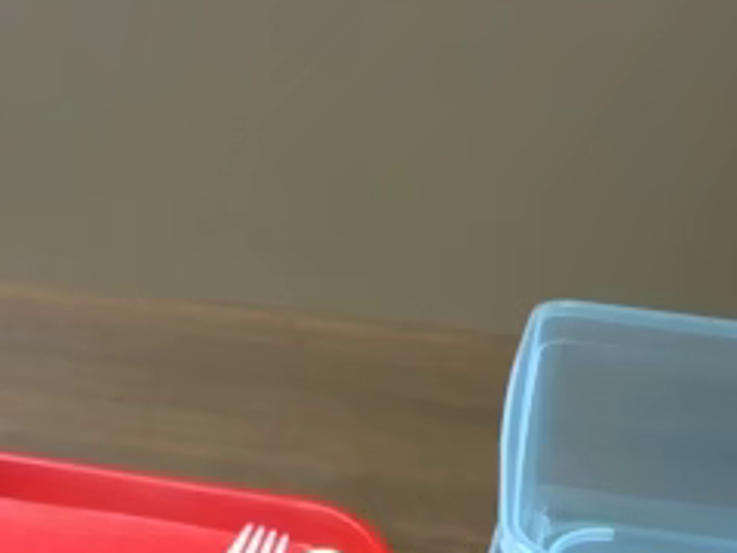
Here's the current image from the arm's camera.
Q: Of the point at x=357, y=290 and the point at x=640, y=336, which is a longer way from the camera? Reply in plain English.
A: I think the point at x=357, y=290.
Q: Looking at this photo, what's the depth of the point at x=93, y=545 (mm)? Reply in plain English.
A: Maybe 398mm.
Q: What is the true 3D distance from the point at x=93, y=545 to the point at x=308, y=90 (mm)? Reply in plain English.
A: I get 288mm.
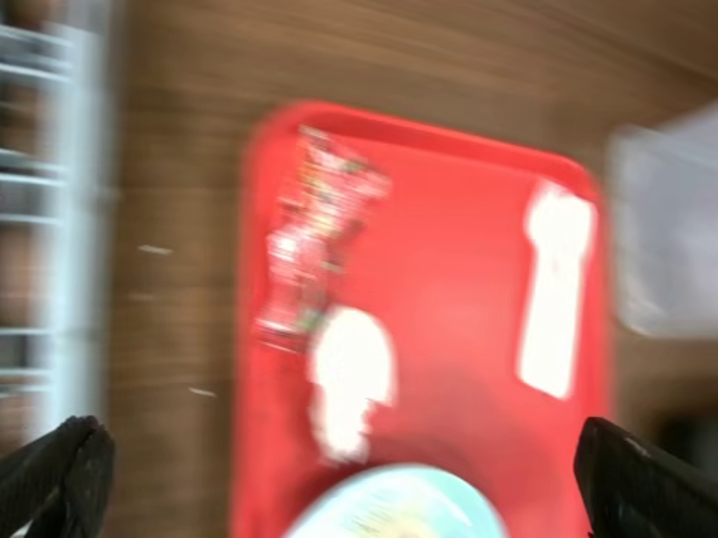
Q: Of the point at x=220, y=468 and the point at x=443, y=334, which is a longer way from the camera? Reply in plain English.
A: I think the point at x=443, y=334.
Q: Looking at this photo, what's the depth of the point at x=455, y=510 (mm)? Reply in plain English.
A: Maybe 324mm.
Q: What is the true 3D distance from the point at x=696, y=209 to the point at x=443, y=334 (mm)? Reply in plain English.
A: I get 236mm.
